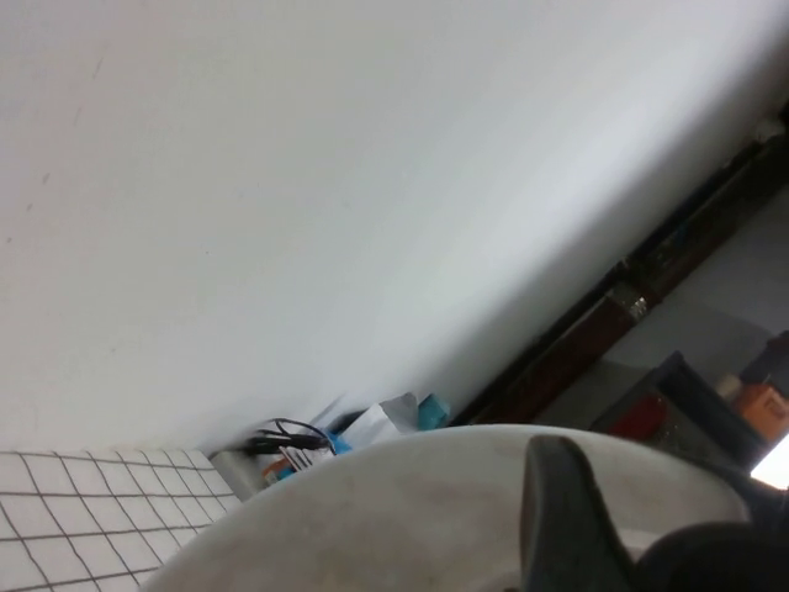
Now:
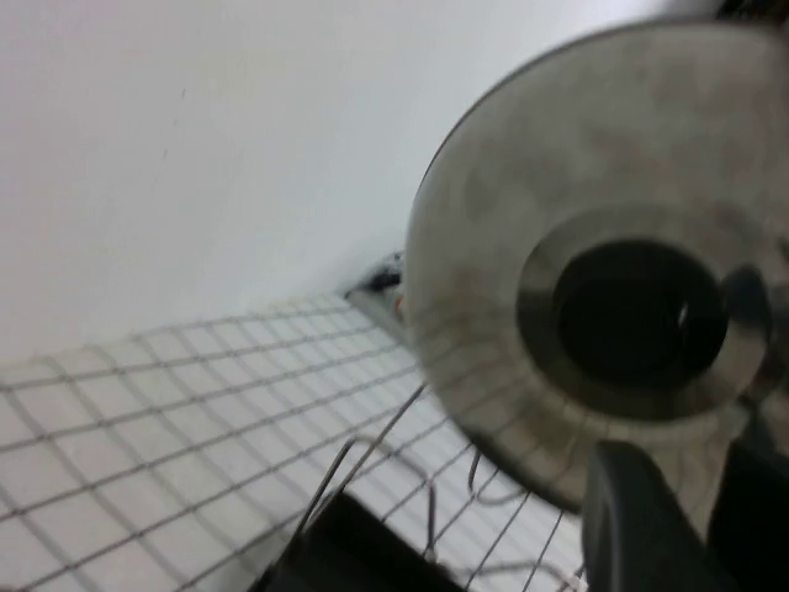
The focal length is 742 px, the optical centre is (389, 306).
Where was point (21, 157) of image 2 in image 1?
out of view
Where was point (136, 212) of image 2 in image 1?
out of view
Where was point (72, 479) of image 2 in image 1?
out of view
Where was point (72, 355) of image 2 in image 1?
out of view
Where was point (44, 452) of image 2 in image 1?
out of view
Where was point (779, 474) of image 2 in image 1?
on the gripper
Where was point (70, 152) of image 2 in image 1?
out of view
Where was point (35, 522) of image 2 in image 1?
out of view
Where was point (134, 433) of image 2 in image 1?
out of view
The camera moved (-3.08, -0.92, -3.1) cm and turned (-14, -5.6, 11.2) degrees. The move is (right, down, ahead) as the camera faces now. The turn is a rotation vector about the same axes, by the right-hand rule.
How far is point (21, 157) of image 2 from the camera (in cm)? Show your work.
In image 1: out of view, so can't triangulate
Depth by eye ~ 36.7 cm
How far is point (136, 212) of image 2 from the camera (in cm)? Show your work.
In image 1: out of view, so can't triangulate
Depth by eye ~ 47.8 cm
